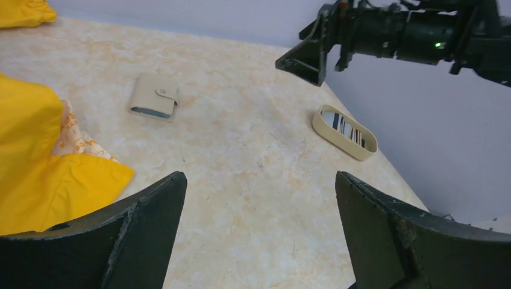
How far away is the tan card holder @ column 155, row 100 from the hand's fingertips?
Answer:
0.397 metres
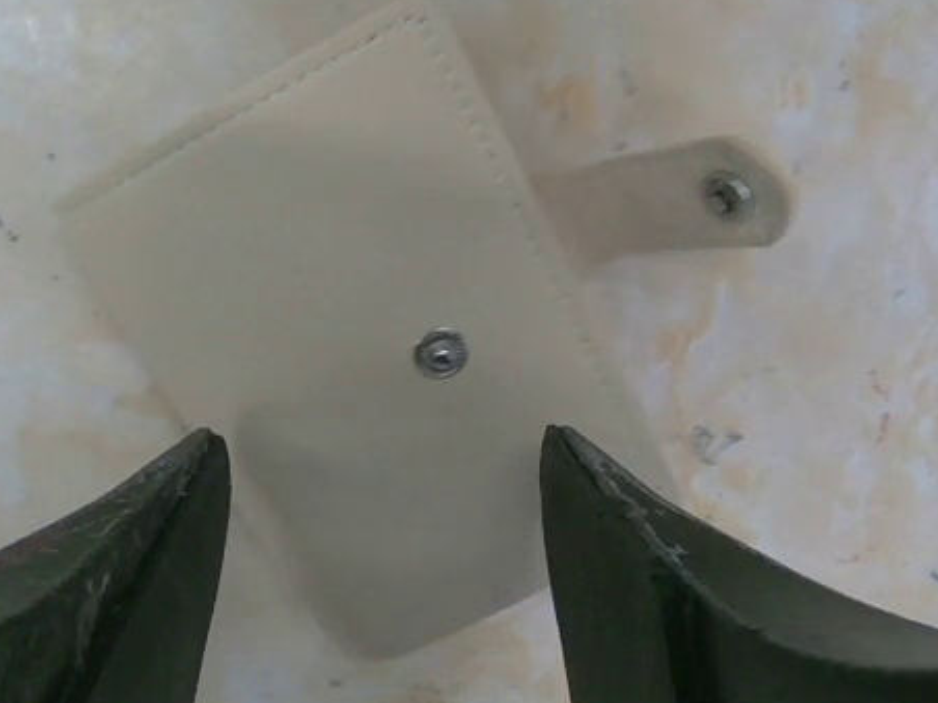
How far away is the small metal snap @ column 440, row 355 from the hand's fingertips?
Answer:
0.018 metres
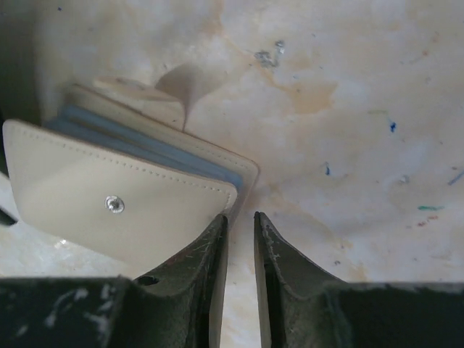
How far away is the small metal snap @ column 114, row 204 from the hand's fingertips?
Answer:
0.059 metres
